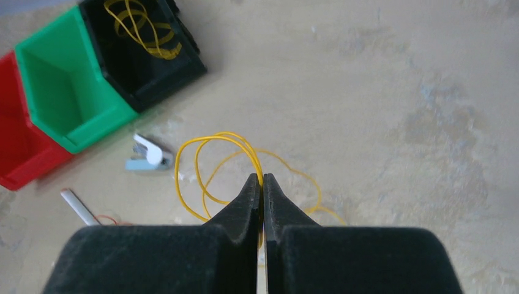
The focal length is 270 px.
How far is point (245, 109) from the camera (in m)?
0.378
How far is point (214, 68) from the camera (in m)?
0.403
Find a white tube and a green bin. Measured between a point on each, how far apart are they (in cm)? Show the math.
White tube: pixel (71, 198), depth ≈ 40.7 cm
Green bin: pixel (80, 110), depth ≈ 44.3 cm
Difference in the image plane ≈ 14.2 cm
Depth difference = 44.3 - 40.7 = 3.6 cm
Straight-line distance = √(difference in the image plane² + depth difference²) = √(14.2² + 3.6²) = 14.6 cm
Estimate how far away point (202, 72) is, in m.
0.375
